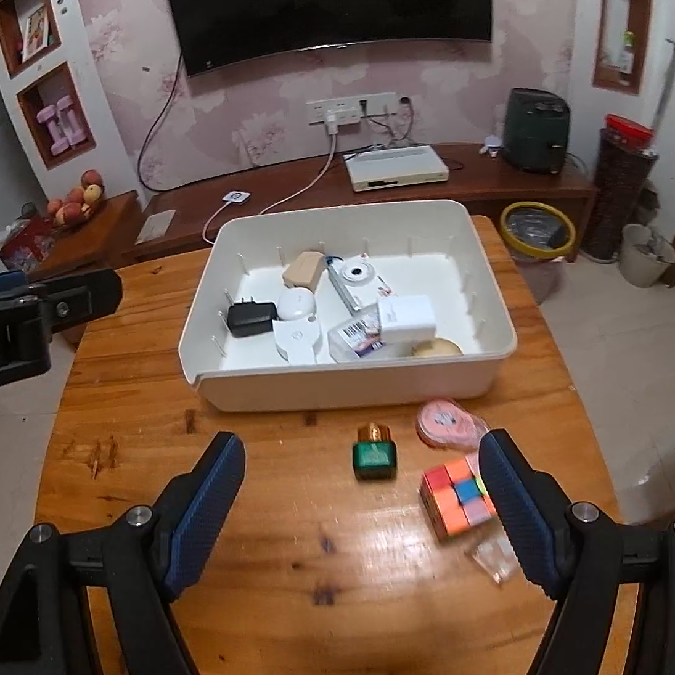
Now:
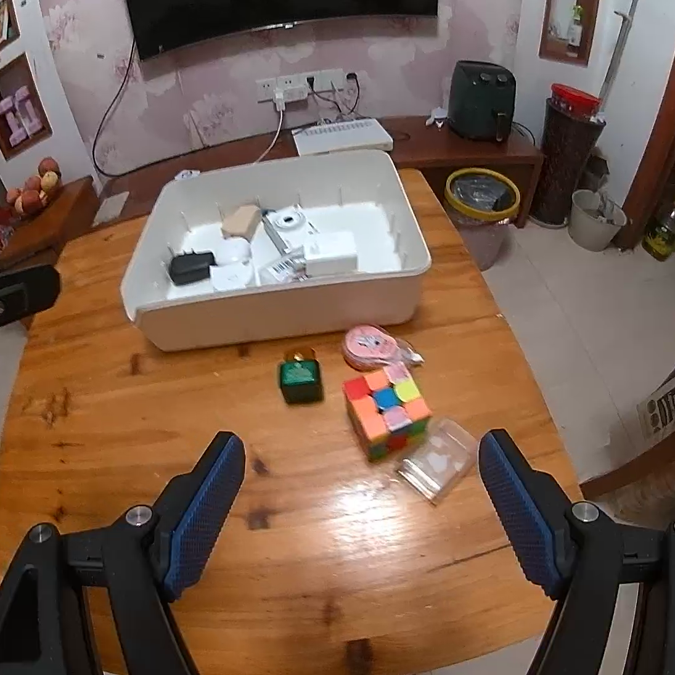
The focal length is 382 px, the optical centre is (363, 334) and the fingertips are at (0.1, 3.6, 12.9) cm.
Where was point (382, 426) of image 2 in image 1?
[461, 517]
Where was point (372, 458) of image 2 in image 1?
[442, 540]
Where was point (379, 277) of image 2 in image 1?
[465, 360]
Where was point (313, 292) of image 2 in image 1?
[392, 371]
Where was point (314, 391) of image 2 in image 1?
[388, 471]
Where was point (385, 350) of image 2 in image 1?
[461, 429]
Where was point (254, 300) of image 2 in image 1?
[328, 375]
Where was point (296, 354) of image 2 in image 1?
[370, 432]
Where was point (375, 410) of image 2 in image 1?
[455, 502]
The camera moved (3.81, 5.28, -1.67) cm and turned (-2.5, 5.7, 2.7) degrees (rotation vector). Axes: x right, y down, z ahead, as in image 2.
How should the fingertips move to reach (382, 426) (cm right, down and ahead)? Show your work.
In image 1: (461, 517)
Lens distortion: too large to triangulate
Estimated depth ≈ 27.7 cm
Right of the camera = (x − centre x) × depth ÷ focal length = (382 − 363) × 27.7 ÷ 382 = 1.4 cm
Down from the camera = (y − centre y) × depth ÷ focal length = (426 − 334) × 27.7 ÷ 382 = 6.7 cm
Offset = (right, down, depth) − fingertips = (1.4, 6.7, 27.7) − (0.1, 3.6, 12.9) = (1.3, 3.1, 14.8) cm
Between the fingers? no
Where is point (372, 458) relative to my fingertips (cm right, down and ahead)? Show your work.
In image 1: (442, 540)
Lens distortion: too large to triangulate
Estimated depth ≈ 30.5 cm
Right of the camera ≈ 0.7 cm
Down from the camera ≈ 10.2 cm
Offset = (right, down, depth) − fingertips = (0.7, 10.2, 30.5) − (0.1, 3.6, 12.9) = (0.6, 6.6, 17.6) cm
Between the fingers? no
